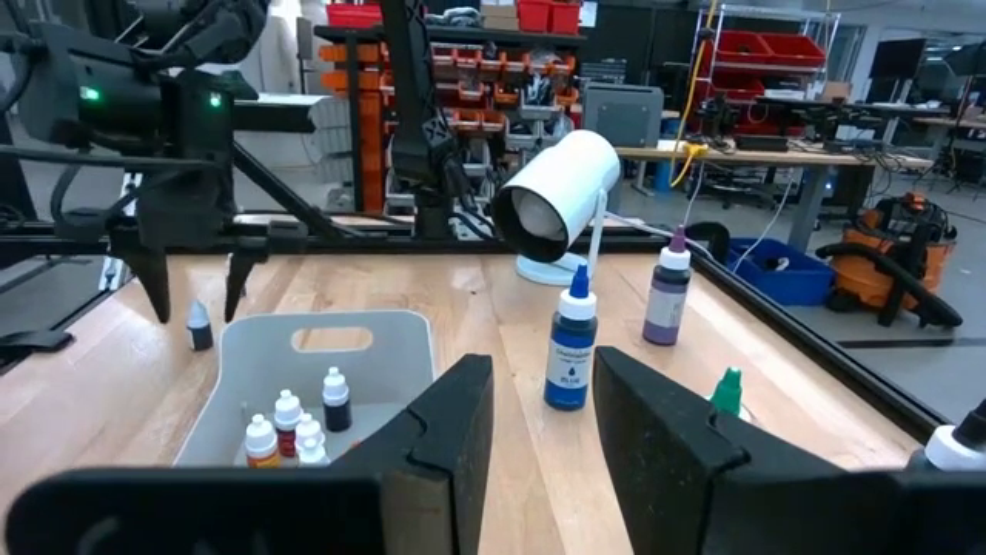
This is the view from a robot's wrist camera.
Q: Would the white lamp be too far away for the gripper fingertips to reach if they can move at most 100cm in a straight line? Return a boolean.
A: false
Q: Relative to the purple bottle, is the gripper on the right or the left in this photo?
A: left
